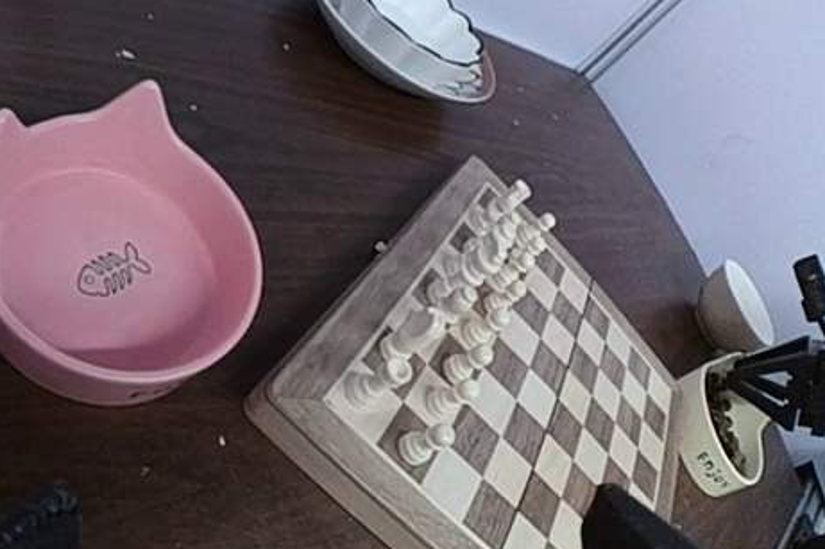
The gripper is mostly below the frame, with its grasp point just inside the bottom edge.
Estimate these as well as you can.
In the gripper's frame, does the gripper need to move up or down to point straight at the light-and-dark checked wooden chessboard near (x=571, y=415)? down
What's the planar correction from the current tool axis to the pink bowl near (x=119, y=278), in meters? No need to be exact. 0.10 left, 0.04 down
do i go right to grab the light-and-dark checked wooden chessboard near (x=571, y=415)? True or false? true
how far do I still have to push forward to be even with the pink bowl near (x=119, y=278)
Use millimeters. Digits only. 158
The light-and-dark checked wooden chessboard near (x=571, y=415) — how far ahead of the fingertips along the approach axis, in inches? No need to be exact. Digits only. 8
